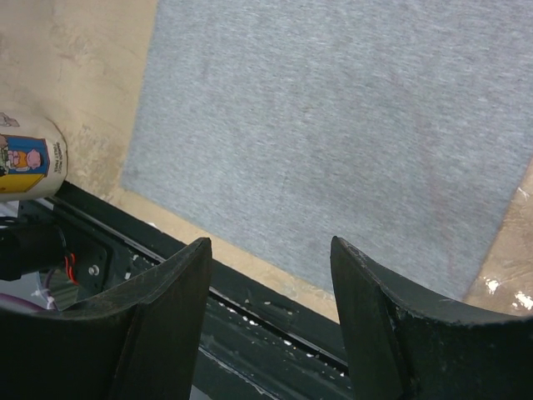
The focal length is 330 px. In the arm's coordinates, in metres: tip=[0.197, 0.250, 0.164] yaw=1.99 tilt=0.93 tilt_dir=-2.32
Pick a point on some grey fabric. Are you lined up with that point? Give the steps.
Grey fabric: at (301, 122)
Where the gripper would land if lowered straight down: (351, 218)
Offset right in the picture ~ -0.044 m
Offset up in the picture ~ 0.084 m
Picture right, in the arm's axes = (cos(yaw), sin(yaw)) = (cos(1.99), sin(1.99)) = (-0.407, 0.913)
Picture up, in the arm's axes = (-sin(yaw), cos(yaw)) = (-0.913, -0.407)
Move = offset right * picture right + offset up * picture up = -0.044 * (-0.407, 0.913) + 0.084 * (-0.913, -0.407) = (-0.059, -0.074) m
New position = tip + move = (0.197, 0.250) + (-0.059, -0.074) = (0.138, 0.176) m
Length of the move = sqrt((-0.059)**2 + (-0.074)**2) = 0.095 m
Lined up (within 0.02 m)? 0.095 >= 0.02, so no
